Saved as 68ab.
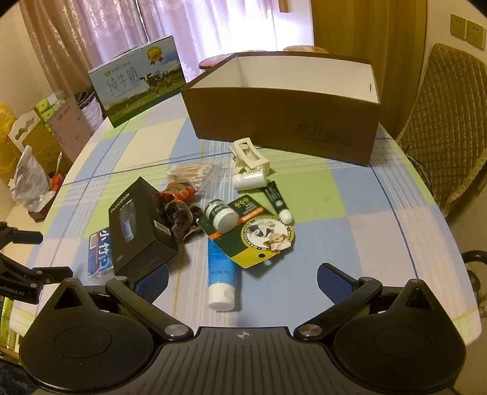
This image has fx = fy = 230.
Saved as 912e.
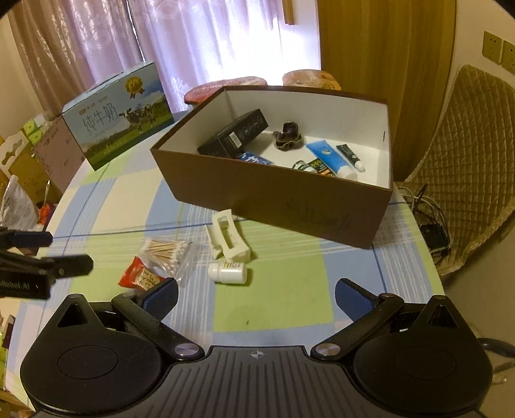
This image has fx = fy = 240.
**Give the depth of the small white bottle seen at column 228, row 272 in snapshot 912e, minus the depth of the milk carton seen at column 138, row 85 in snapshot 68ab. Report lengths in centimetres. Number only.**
-25.7

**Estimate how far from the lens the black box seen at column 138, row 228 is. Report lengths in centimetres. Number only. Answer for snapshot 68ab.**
25.5

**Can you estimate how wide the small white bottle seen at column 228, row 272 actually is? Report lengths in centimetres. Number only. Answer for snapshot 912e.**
2.9

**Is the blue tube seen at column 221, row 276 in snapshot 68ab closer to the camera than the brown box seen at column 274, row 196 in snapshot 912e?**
yes

